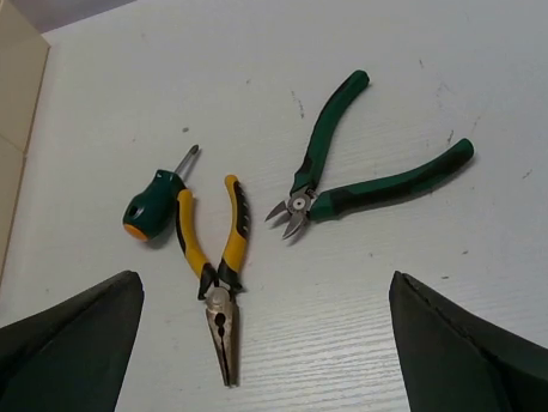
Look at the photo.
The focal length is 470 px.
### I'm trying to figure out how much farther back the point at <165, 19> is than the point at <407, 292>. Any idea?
0.407 meters

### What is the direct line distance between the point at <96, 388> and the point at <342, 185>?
0.272 meters

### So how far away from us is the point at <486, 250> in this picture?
0.300 meters

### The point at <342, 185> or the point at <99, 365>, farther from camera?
The point at <342, 185>

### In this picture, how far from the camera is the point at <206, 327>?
0.340 meters

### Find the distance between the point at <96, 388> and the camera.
0.114 meters

